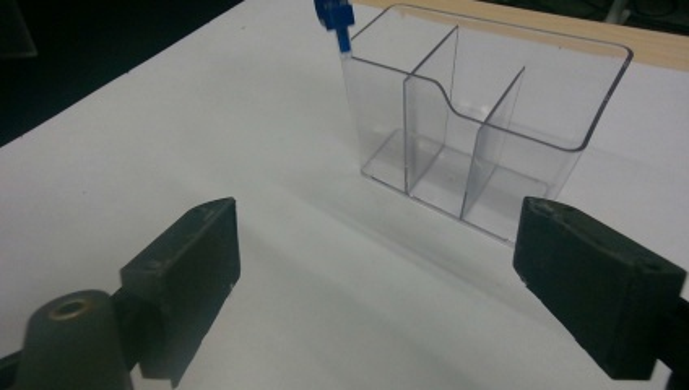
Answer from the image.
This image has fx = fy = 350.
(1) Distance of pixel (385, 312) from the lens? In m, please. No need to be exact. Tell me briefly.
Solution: 0.20 m, roughly.
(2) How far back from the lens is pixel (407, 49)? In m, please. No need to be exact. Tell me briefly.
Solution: Somewhere near 0.23 m.
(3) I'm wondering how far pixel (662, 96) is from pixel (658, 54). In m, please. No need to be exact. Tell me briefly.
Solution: About 0.09 m apart.
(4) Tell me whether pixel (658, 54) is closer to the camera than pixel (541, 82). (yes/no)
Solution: no
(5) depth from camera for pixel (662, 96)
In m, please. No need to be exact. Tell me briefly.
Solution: Close to 0.27 m.
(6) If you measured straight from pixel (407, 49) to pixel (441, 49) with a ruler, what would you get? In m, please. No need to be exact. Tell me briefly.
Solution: Around 0.04 m.
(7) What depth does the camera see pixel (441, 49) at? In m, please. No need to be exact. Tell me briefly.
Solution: I'd estimate 0.19 m.
